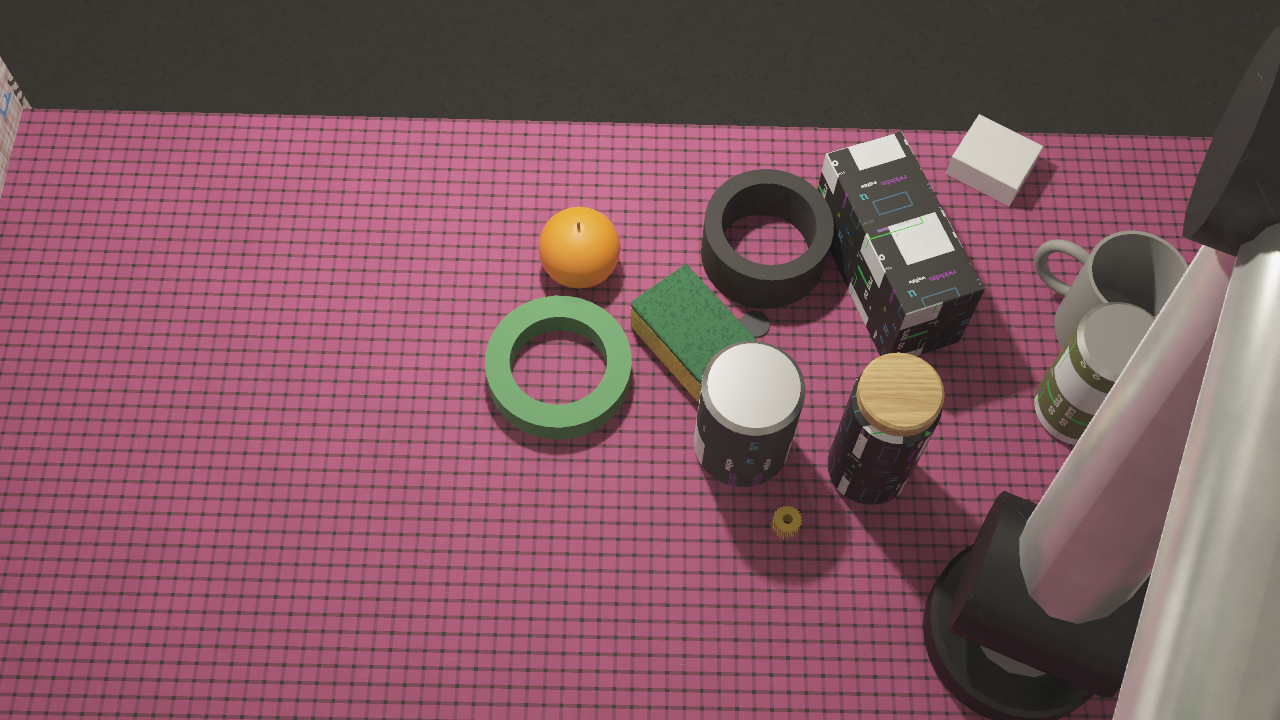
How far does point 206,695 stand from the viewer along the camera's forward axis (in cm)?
101.7

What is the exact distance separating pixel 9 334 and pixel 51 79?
1131 millimetres

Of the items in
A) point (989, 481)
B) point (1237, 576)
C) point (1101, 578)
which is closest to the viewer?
point (1237, 576)

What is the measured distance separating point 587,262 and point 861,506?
284 millimetres

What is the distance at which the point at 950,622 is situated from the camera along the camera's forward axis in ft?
3.134

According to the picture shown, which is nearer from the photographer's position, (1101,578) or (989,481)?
(1101,578)

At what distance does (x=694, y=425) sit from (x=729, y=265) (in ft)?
0.423

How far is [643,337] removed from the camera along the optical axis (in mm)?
1139

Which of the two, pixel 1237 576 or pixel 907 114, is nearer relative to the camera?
pixel 1237 576

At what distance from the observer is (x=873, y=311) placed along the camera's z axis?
1.126 m

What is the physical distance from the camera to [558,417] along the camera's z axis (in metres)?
1.090

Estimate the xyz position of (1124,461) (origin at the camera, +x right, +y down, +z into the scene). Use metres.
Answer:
(0.264, 0.055, 0.777)

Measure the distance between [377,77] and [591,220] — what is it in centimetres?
112.1

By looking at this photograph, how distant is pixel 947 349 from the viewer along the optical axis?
3.768 feet

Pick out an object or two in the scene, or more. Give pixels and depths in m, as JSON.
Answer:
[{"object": "can", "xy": [748, 413], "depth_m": 1.000}]

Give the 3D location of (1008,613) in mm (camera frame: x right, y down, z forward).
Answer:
(235, 162, 911)

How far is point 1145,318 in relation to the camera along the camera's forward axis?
102.6 cm

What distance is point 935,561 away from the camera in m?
1.071
